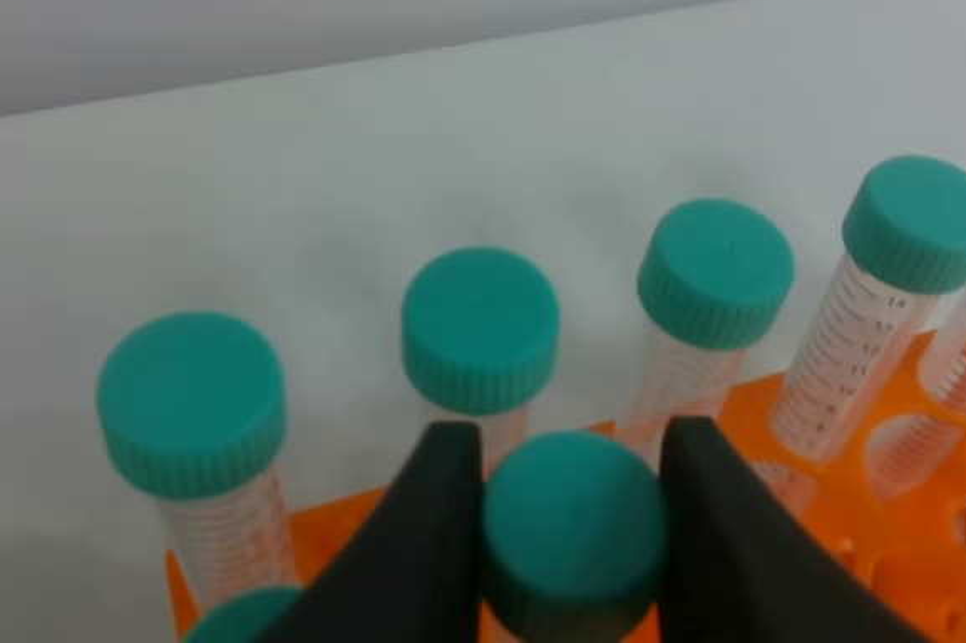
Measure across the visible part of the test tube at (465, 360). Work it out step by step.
Real size ~ 1.7 cm
Opposite edges: (404, 360), (554, 360)
Size in the image = 554 - 404 = 150 px
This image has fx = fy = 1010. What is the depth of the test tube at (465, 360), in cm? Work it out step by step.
Depth = focal length * real size / size in the image = 1010 * 1.7 / 150 = 11.4 cm
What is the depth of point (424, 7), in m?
0.332
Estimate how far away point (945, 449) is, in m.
0.203
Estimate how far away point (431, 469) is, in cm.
10.5
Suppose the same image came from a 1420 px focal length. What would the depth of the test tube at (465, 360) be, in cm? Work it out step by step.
Depth = focal length * real size / size in the image = 1420 * 1.7 / 150 = 16.1 cm
